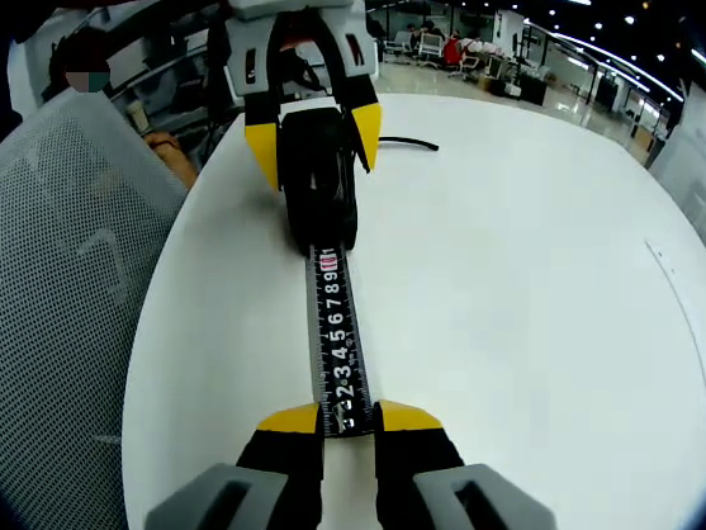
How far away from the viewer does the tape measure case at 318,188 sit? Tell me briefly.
That's 15.2 centimetres.
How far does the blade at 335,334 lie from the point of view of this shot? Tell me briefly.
Depth: 13.6 centimetres.
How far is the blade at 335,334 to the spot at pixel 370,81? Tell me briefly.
Looks like 15.9 centimetres.
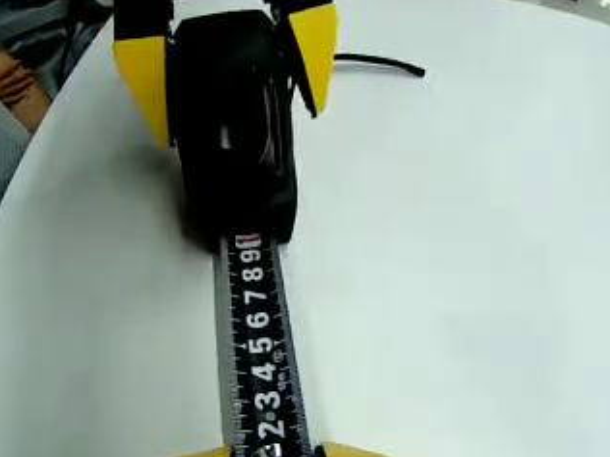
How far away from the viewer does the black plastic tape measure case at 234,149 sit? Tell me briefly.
That's 14.1 centimetres.
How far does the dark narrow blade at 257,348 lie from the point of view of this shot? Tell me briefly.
Depth: 13.3 centimetres.
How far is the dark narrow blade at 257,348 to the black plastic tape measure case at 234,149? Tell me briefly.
Looks like 7.0 centimetres.
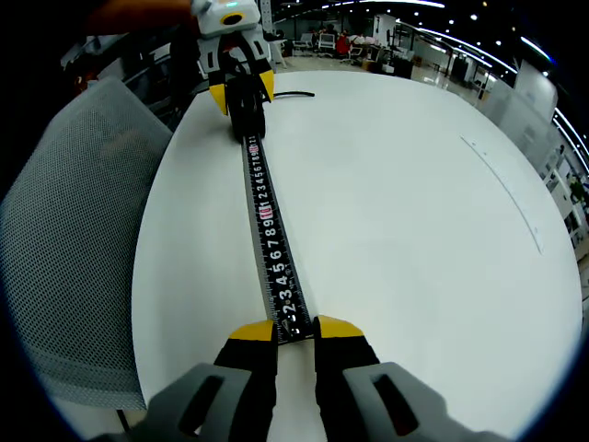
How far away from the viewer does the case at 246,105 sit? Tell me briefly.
That's 20.2 centimetres.
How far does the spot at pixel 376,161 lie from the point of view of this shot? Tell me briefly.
Depth: 21.8 centimetres.
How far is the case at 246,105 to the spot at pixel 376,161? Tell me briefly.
Looks like 17.8 centimetres.
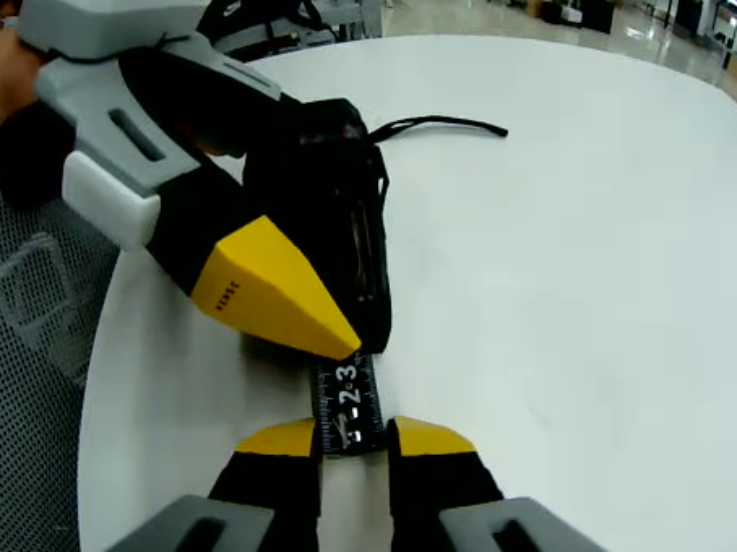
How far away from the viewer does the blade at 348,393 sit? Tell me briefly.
That's 12.0 centimetres.
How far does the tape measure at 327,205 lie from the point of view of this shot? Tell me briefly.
Depth: 10.1 centimetres.
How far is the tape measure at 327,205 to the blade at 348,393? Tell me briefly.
Looks like 6.7 centimetres.
